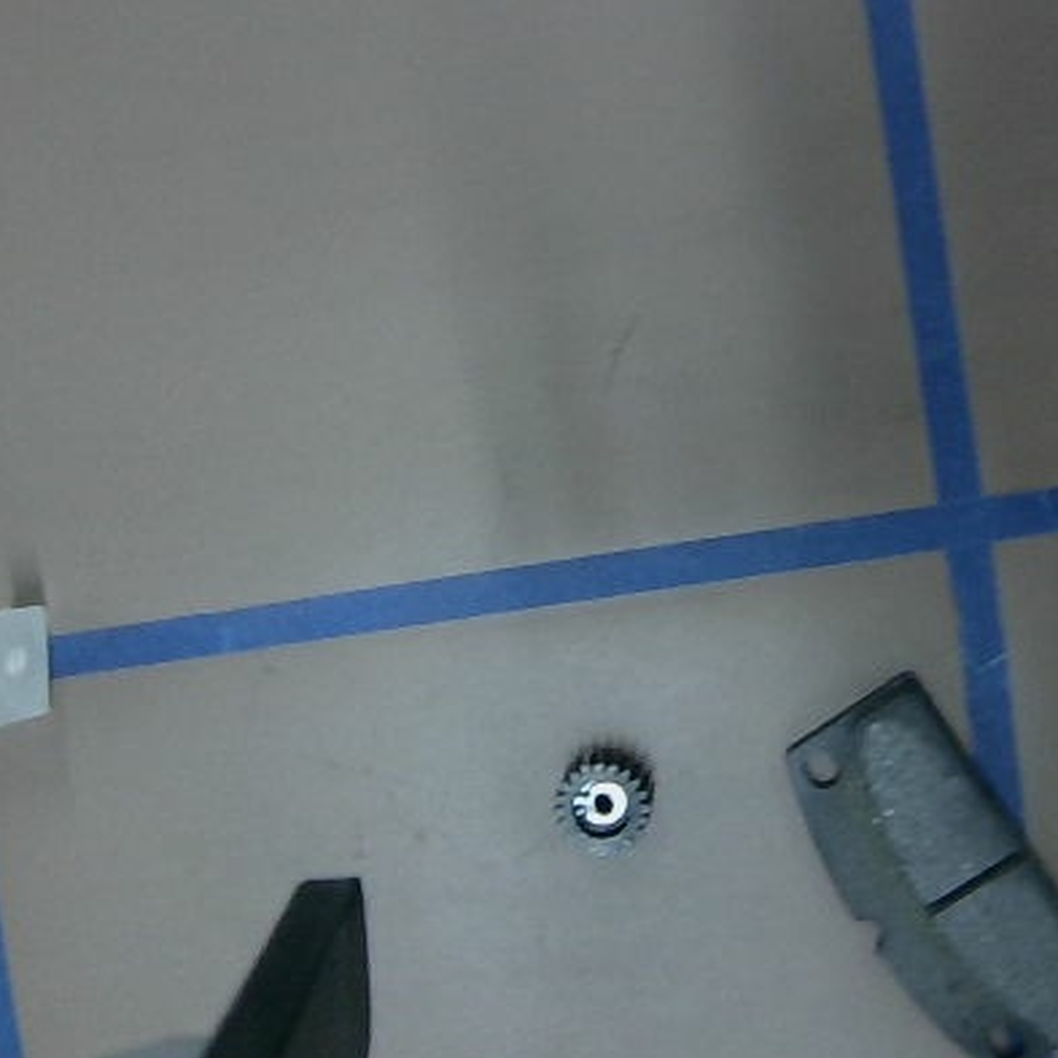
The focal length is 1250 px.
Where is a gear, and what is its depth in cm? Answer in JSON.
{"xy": [601, 803], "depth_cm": 28.6}
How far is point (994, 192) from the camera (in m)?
0.275
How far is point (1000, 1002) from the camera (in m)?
0.277
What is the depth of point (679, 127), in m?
0.279
